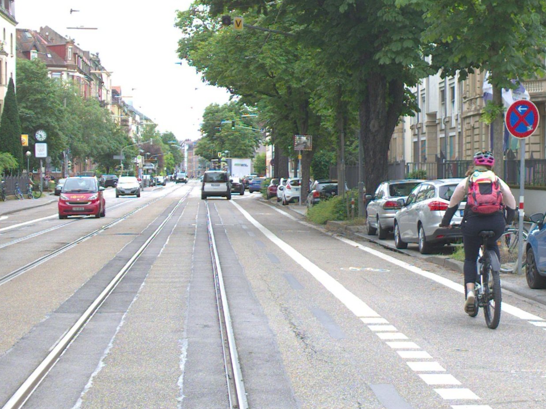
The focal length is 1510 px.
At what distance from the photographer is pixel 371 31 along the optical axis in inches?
1651

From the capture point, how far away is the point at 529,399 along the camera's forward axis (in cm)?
1030

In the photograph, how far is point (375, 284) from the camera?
2066 centimetres

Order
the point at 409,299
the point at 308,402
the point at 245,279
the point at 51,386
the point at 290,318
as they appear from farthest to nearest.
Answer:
1. the point at 245,279
2. the point at 409,299
3. the point at 290,318
4. the point at 51,386
5. the point at 308,402

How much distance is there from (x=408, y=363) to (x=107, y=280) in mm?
9267

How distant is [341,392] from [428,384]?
0.84 m

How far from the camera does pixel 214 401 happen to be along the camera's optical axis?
9.99 m

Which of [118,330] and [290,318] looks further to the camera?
[290,318]

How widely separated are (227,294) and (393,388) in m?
8.06

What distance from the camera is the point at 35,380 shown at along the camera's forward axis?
11.0 metres

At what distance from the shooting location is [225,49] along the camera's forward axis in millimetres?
76628

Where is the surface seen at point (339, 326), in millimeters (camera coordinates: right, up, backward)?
(663, -1205, -14940)

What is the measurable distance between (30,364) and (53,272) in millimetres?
10882

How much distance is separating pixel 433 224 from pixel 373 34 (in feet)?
42.2

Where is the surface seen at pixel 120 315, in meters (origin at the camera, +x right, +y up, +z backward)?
(-1.62, -1.17, -16.03)

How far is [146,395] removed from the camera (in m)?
10.2

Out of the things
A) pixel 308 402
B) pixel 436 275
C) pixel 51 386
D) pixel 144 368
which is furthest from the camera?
pixel 436 275

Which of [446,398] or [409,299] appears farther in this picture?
[409,299]

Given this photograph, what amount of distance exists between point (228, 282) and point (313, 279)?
3.96 ft

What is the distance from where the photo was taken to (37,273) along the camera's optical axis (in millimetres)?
22485

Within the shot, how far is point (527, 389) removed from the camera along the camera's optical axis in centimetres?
1080

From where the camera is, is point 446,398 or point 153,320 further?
point 153,320

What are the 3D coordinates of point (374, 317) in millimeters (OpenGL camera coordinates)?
(1058, -1175, -15764)
